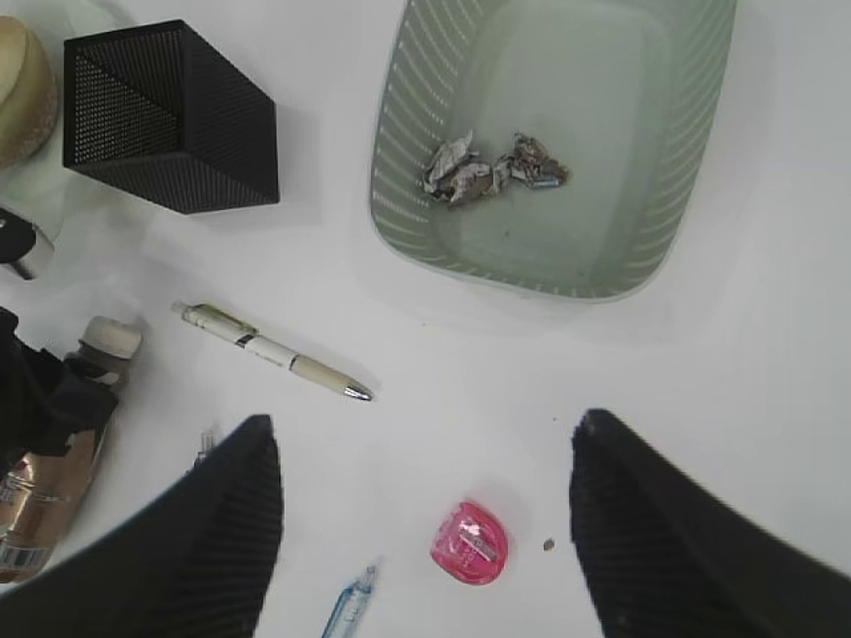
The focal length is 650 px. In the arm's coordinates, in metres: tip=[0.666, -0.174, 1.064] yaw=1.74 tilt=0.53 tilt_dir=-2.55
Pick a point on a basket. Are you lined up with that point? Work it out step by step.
Basket: at (613, 80)
Going straight down, the gripper lands at: (518, 357)
Gap right in the image ≈ 0.058 m
Gap up in the image ≈ 0.167 m
Image right, in the arm's axes = (cos(yaw), sin(yaw)) = (cos(1.74), sin(1.74)) = (-0.168, 0.986)
Image up, in the arm's axes = (-sin(yaw), cos(yaw)) = (-0.986, -0.168)
Move = gap right × image right + gap up × image up = 0.058 × (-0.168, 0.986) + 0.167 × (-0.986, -0.168) = (-0.174, 0.029) m
Target = tip + move = (0.666, -0.174) + (-0.174, 0.029) = (0.492, -0.145) m
Length of the move = √((-0.174)² + 0.029²) = 0.176 m
Lined up (within 0.02 m)? 0.176 ≥ 0.02, so no
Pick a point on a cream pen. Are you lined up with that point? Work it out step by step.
Cream pen: at (202, 315)
Going straight down, the gripper lands at: (518, 357)
Gap right in the image ≈ -0.204 m
Gap up in the image ≈ 0.027 m
Image right, in the arm's axes = (cos(yaw), sin(yaw)) = (cos(1.74), sin(1.74)) = (-0.168, 0.986)
Image up, in the arm's axes = (-sin(yaw), cos(yaw)) = (-0.986, -0.168)
Move = gap right × image right + gap up × image up = -0.204 × (-0.168, 0.986) + 0.027 × (-0.986, -0.168) = (0.008, -0.206) m
Target = tip + move = (0.666, -0.174) + (0.008, -0.206) = (0.674, -0.380) m
Length of the move = √(0.008² + (-0.206)²) = 0.206 m
Lined up (within 0.02 m)? 0.206 ≥ 0.02, so no
